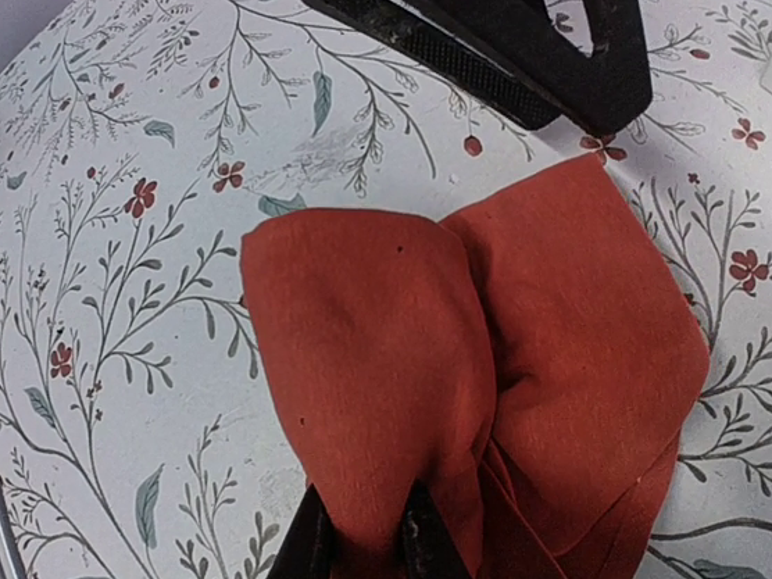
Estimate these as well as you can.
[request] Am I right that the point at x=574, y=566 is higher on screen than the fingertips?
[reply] No.
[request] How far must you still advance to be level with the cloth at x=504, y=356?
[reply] 25 millimetres more.
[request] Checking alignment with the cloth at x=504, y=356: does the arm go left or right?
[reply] Should be right.
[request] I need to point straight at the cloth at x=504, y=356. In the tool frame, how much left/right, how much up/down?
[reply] Go 33 millimetres right and 20 millimetres up.
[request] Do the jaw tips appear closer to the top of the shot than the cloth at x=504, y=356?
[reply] No.
